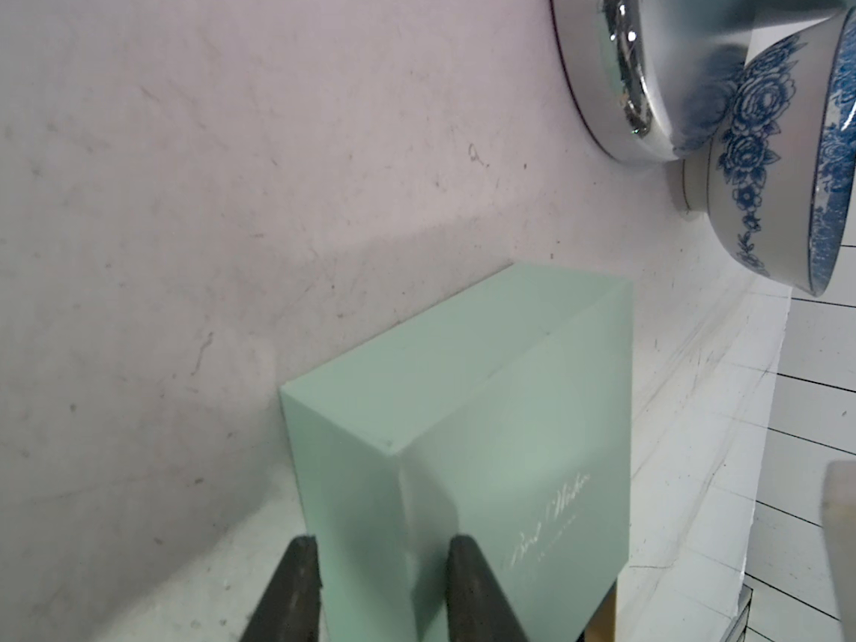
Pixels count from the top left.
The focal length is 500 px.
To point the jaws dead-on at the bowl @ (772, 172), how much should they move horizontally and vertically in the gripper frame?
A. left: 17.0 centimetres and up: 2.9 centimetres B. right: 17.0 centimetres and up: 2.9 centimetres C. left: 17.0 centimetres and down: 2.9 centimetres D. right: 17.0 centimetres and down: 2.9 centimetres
B
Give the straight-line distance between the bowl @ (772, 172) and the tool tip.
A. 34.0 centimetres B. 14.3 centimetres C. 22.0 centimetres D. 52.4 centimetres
C
